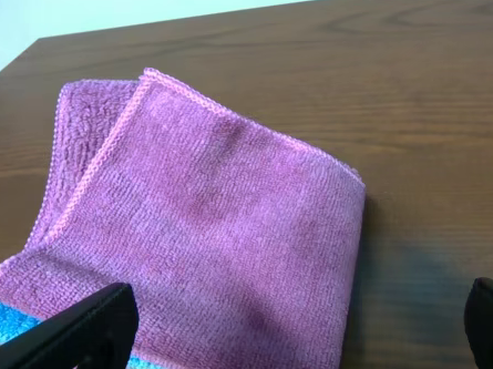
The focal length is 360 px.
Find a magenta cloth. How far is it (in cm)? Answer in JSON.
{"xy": [201, 209], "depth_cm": 17.3}
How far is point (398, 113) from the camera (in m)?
0.34
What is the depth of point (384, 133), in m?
0.33
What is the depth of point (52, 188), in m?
0.17
